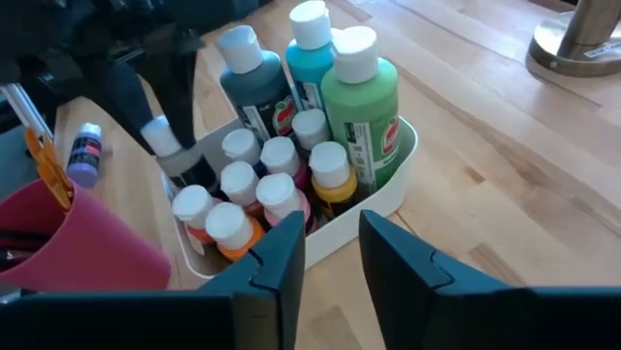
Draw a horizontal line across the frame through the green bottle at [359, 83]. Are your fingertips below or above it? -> The fingertips appear below the green bottle at [359, 83] in the frame.
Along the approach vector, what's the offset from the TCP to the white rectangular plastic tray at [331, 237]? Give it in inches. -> Approximately 5.1 in.
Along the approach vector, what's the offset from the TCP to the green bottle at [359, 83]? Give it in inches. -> Approximately 4.1 in.
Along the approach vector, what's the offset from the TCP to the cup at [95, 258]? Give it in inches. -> Approximately 3.8 in.
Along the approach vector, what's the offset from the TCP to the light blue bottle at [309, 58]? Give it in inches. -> Approximately 5.7 in.
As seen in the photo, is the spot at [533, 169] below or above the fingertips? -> The spot at [533, 169] appears above the fingertips in the photo.
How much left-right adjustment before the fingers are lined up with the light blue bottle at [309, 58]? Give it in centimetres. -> Probably 1.1 cm left.
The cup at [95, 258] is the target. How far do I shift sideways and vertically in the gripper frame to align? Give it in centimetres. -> The alignment correction needed for the cup at [95, 258] in the gripper's frame is 16.6 cm left and 8.3 cm down.
